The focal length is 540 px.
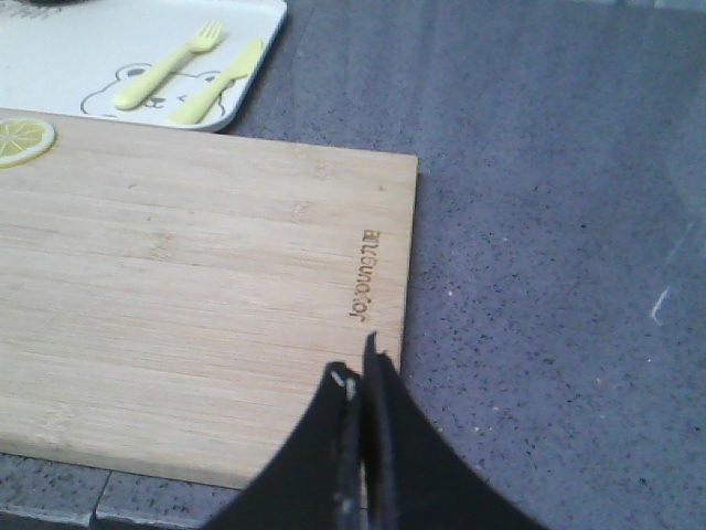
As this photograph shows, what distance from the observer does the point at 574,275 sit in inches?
13.10

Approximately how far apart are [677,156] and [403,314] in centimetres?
29.3

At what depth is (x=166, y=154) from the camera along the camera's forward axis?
1.239ft

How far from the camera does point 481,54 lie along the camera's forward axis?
54.8 cm

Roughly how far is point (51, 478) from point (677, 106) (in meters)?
0.541

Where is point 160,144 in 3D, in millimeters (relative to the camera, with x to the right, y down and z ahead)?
(-133, -76, 386)

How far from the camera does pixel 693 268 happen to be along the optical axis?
1.117ft

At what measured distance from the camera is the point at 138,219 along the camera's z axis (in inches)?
13.01

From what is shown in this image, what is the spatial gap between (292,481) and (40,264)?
283 millimetres

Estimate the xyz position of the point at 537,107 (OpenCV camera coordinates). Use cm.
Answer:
(16.4, -12.6, 47.7)

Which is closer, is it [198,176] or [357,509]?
[357,509]

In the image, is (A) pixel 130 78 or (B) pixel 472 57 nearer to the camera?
(A) pixel 130 78

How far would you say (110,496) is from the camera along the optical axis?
9.11 inches

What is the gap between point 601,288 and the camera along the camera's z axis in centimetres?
32.6

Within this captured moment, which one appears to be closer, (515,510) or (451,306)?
(515,510)

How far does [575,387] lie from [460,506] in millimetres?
238

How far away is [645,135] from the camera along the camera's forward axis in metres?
0.451
